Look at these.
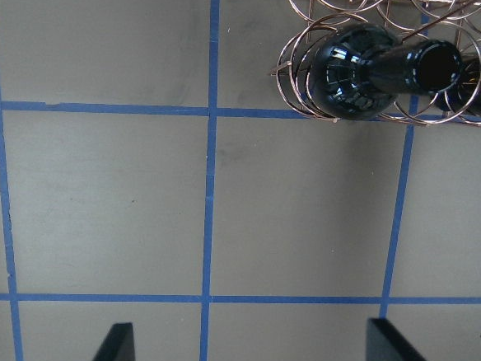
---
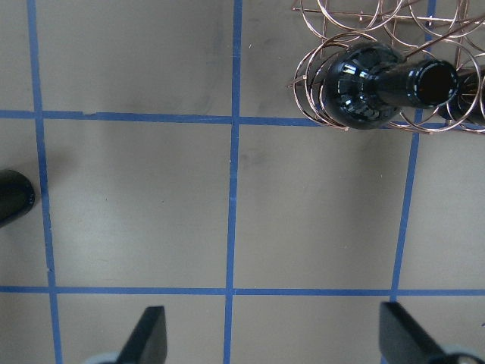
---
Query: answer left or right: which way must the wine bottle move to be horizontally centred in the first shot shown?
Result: left
